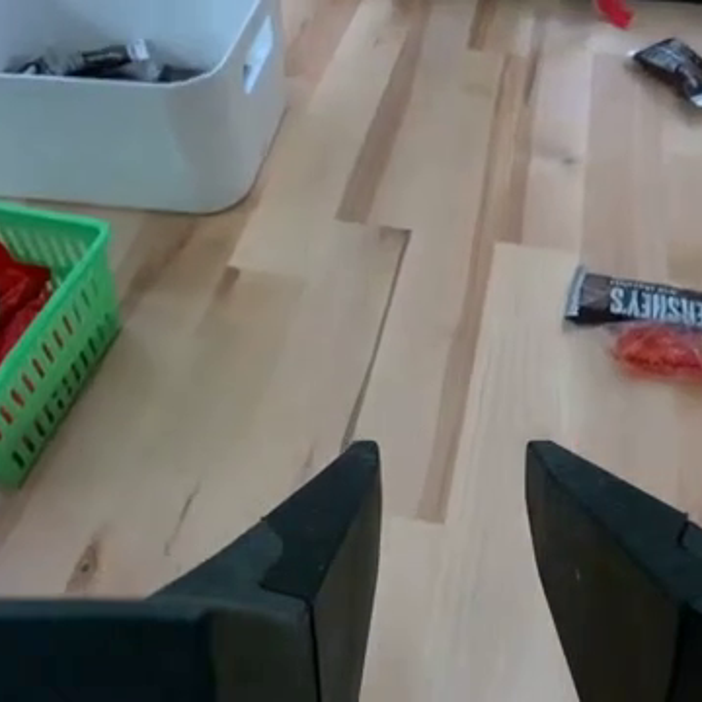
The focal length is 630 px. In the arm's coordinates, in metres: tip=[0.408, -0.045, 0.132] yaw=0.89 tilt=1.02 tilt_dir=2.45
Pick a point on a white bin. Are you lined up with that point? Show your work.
White bin: pixel (104, 143)
Going straight down, the gripper lands at: (424, 657)
Offset right in the picture ≈ -0.151 m
Offset up in the picture ≈ 0.219 m
Picture right, in the arm's axes = (cos(yaw), sin(yaw)) = (cos(0.89), sin(0.89)) = (0.629, 0.777)
Picture up, in the arm's axes = (-sin(yaw), cos(yaw)) = (-0.777, 0.629)
Move = offset right × picture right + offset up × picture up = -0.151 × (0.629, 0.777) + 0.219 × (-0.777, 0.629) = (-0.265, 0.020) m
New position = tip + move = (0.408, -0.045) + (-0.265, 0.020) = (0.143, -0.025) m
Distance to move = √((-0.265)² + 0.020²) = 0.266 m
Lined up (within 0.02 m)? 0.266 ≥ 0.02, so no
